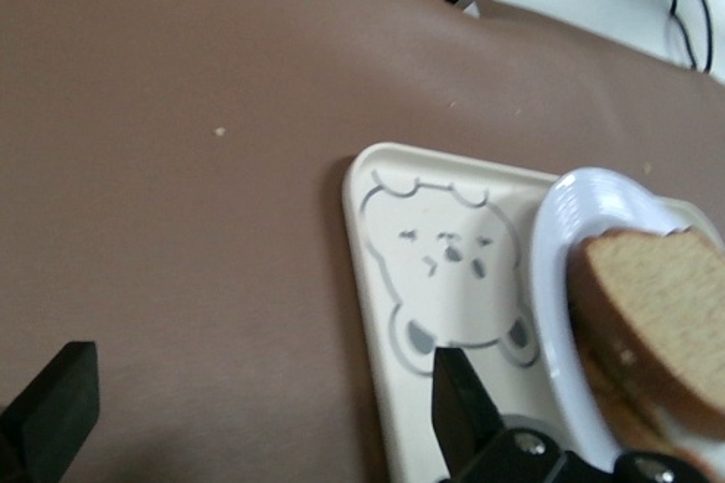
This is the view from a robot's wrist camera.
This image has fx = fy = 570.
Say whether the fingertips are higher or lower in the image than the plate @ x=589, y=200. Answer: lower
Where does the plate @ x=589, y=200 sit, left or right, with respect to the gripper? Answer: right
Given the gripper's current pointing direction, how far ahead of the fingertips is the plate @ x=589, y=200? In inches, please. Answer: 6.6in
